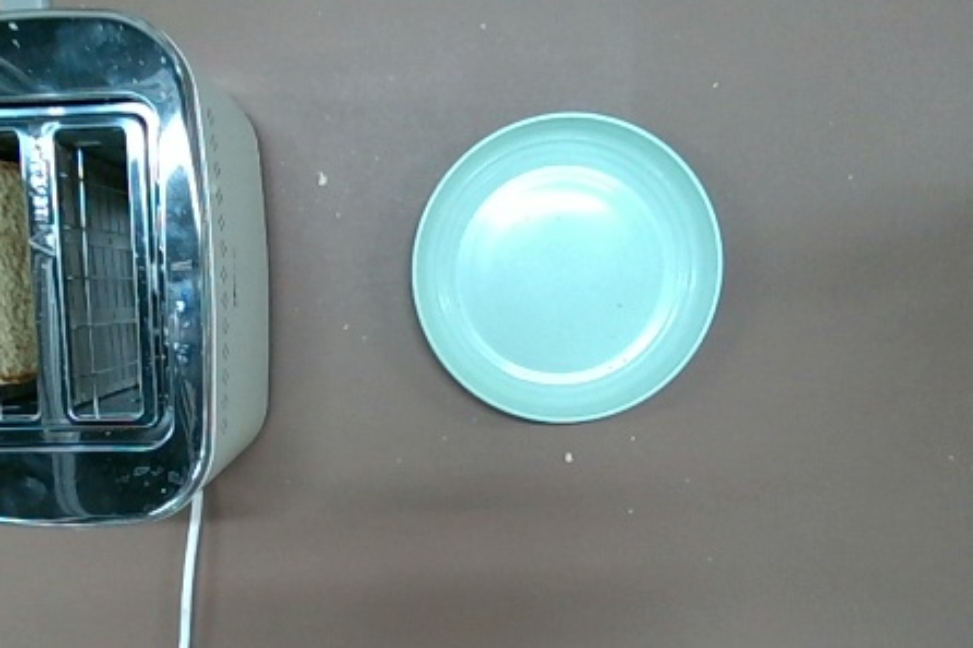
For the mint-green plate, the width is 7.8 inches.
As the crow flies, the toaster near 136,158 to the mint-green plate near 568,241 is 11.5 inches.
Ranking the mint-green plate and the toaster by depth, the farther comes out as the mint-green plate.
